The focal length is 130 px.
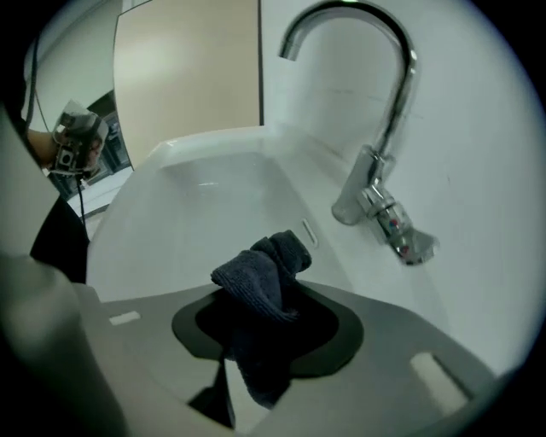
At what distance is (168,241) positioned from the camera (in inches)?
11.72

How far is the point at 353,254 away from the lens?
5.73 inches

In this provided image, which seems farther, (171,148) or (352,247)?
(171,148)

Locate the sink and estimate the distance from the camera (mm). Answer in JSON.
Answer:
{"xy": [197, 192], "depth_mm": 379}

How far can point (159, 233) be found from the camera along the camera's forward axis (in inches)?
11.98

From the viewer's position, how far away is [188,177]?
1.134 ft

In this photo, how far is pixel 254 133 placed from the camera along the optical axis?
17.32 inches

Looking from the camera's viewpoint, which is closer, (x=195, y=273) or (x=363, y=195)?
(x=363, y=195)

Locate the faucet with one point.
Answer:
(389, 128)

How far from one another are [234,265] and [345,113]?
0.32m

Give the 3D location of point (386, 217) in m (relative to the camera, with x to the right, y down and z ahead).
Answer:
(0.136, 0.001, 0.118)

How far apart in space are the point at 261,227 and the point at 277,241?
23.7 centimetres

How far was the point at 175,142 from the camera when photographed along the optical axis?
396 mm

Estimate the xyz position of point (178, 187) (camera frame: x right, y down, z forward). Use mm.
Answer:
(-283, -90, 351)

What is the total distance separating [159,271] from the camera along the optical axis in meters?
0.25

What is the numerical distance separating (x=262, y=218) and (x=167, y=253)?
272 mm

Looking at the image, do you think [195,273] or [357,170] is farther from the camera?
[195,273]

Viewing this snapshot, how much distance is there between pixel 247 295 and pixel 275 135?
510 mm

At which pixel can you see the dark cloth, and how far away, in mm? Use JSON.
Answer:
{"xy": [260, 273], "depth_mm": 80}

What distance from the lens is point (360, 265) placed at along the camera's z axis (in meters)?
0.14
